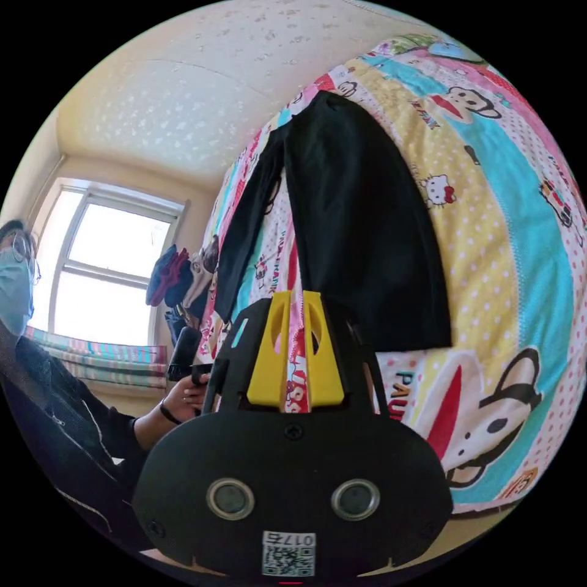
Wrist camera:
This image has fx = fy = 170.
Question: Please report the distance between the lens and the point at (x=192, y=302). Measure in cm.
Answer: 72.6

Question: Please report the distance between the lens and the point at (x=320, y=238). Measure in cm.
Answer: 25.6

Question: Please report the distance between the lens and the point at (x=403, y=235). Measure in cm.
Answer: 16.3

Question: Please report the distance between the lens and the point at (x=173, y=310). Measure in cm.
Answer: 76.7

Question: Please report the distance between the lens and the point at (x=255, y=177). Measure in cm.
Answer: 49.6

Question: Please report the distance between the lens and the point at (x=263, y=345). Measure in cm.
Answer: 7.9

